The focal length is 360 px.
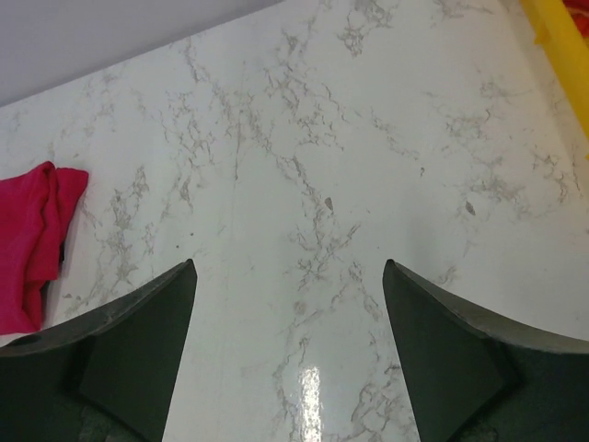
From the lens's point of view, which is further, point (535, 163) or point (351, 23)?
point (351, 23)

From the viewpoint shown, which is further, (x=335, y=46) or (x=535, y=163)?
(x=335, y=46)

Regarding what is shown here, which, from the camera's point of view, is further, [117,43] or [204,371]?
[117,43]

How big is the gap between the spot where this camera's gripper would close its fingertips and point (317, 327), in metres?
0.192

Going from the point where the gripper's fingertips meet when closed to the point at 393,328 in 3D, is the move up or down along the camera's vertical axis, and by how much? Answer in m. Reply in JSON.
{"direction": "down", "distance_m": 0.020}

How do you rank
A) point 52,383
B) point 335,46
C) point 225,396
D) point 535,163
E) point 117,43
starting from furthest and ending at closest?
1. point 117,43
2. point 335,46
3. point 225,396
4. point 535,163
5. point 52,383

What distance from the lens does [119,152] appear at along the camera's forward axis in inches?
20.49

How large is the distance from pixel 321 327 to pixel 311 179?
151 millimetres

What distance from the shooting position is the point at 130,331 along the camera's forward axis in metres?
0.091

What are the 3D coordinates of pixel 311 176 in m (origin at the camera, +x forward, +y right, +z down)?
(0.382, 0.020, -0.048)

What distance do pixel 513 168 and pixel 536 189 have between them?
0.025 meters

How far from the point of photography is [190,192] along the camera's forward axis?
0.440m

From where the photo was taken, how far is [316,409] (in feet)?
0.987

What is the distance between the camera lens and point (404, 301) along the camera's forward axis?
0.125 metres

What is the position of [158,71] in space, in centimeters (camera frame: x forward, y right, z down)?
(55.3, -20.7, -23.3)

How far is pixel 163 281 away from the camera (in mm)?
121

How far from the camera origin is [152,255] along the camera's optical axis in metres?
0.428

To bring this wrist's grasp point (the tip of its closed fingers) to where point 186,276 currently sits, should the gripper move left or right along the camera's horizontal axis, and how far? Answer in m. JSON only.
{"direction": "left", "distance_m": 0.039}

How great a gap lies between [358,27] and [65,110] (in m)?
0.509

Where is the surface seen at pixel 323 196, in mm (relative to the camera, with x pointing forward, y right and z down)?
(368, 31, -26)

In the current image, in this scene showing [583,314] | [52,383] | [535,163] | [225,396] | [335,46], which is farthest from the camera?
[335,46]

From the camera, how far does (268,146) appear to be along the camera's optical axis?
0.418 m

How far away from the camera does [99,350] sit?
7.7 centimetres

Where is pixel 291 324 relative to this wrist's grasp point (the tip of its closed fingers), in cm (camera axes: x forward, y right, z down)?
(18.5, 0.0, 7.5)

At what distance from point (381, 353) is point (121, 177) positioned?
0.409m

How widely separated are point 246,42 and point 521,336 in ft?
1.692

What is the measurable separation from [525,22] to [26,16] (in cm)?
65.6
